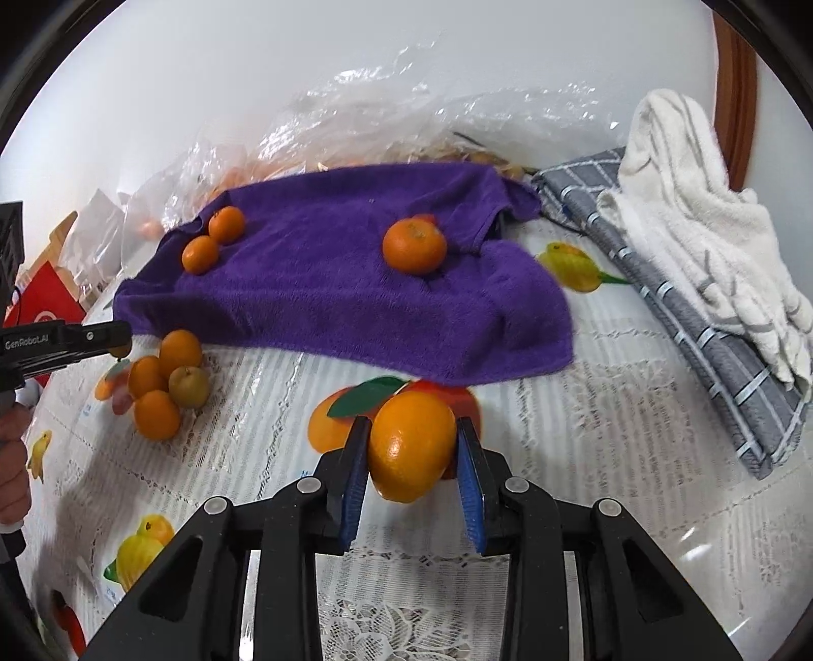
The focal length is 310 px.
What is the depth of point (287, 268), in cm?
22.8
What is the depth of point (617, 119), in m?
0.21
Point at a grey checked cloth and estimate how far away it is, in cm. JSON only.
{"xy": [563, 189], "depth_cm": 22.8}
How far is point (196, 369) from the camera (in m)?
0.15
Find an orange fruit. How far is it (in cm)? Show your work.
Location: (413, 246)
Endpoints: (382, 246), (446, 246)
Apparent span = 446 − 382 = 64 px
Physical span ≈ 4.1 cm
Depth = focal length × physical span ÷ apparent span = 310 × 4.1 ÷ 64 = 19.9 cm
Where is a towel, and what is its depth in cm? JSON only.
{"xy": [306, 280], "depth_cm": 21.4}
